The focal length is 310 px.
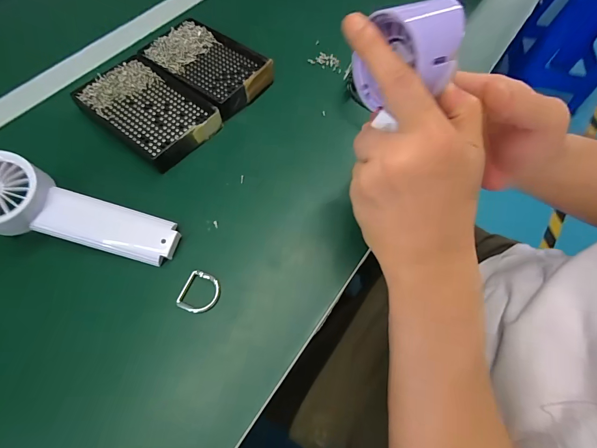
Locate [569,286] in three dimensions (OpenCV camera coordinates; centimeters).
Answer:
(24.2, 5.6, 27.5)

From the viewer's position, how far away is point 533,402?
25.2cm

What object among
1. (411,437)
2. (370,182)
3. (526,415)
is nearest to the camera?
(370,182)

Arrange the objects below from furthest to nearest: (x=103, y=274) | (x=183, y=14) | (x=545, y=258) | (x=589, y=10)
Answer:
(x=589, y=10), (x=183, y=14), (x=545, y=258), (x=103, y=274)

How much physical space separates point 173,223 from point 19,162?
127mm

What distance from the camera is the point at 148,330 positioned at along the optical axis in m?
0.355

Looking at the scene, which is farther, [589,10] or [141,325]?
[589,10]

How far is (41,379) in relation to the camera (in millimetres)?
280

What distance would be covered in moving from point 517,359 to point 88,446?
385 millimetres

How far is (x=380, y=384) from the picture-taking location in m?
0.350

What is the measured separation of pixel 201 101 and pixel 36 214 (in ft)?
0.610

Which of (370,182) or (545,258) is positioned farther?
(545,258)

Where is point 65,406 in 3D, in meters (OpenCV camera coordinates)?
(-0.210, 0.164, 0.278)

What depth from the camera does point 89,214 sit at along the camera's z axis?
268 millimetres

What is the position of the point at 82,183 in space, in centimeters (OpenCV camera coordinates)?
(-20.1, -3.8, 28.7)

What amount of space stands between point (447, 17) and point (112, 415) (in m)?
0.429

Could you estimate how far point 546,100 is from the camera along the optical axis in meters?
0.211

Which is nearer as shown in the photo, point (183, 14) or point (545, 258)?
point (545, 258)

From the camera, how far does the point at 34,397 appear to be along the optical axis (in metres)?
0.270

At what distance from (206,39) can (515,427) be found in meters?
0.507

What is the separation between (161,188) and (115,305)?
0.149 meters

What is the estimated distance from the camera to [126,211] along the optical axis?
27.8cm

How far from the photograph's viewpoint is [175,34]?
37.8 centimetres
